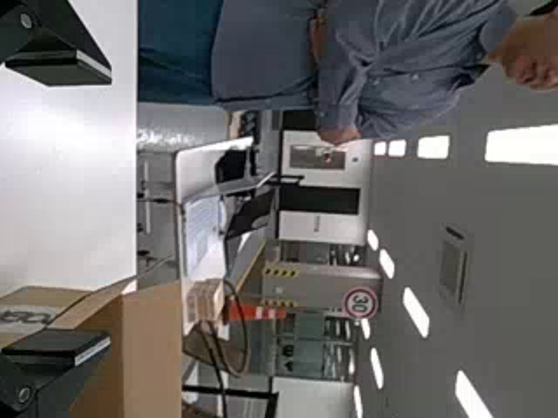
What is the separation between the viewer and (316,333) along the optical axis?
1005.3cm

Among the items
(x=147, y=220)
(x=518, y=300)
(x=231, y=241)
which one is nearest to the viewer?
(x=231, y=241)

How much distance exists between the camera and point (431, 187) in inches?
202.43

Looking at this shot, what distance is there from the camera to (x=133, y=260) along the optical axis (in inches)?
24.24

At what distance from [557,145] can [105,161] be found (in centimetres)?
284.1

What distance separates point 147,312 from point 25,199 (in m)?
0.167

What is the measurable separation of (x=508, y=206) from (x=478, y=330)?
48.86 inches

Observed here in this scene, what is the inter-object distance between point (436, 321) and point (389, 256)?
283.2 centimetres

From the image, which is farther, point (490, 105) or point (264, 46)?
point (490, 105)

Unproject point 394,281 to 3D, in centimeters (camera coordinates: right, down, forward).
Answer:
(212.2, 132.5, 686.1)

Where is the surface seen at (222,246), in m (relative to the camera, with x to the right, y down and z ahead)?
(-0.240, 0.159, 1.612)

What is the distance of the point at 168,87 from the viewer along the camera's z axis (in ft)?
3.044

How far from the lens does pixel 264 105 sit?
0.880 metres

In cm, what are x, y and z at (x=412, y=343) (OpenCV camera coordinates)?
(198.0, 200.8, 554.7)

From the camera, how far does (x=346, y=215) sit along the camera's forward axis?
33.186 feet

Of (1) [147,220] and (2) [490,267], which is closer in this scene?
(1) [147,220]

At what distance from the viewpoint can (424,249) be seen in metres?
5.250

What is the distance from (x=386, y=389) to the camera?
695.9cm

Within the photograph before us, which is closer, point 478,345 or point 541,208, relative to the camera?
point 541,208

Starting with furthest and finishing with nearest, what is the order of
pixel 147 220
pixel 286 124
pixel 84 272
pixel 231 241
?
pixel 286 124
pixel 147 220
pixel 231 241
pixel 84 272

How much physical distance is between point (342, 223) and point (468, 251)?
6365mm

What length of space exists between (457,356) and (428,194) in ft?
7.329

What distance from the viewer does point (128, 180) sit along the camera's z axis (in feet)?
1.912
